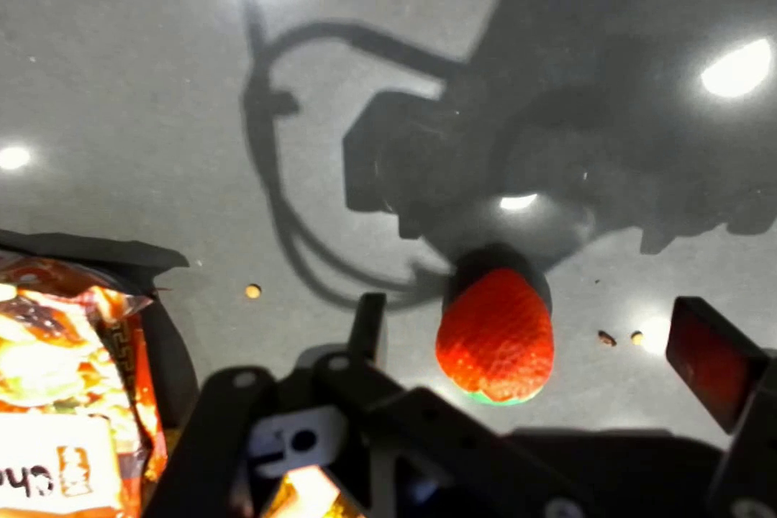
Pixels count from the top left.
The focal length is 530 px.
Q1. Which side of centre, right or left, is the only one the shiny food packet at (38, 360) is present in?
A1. left

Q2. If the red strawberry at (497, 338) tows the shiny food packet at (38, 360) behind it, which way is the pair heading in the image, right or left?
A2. right

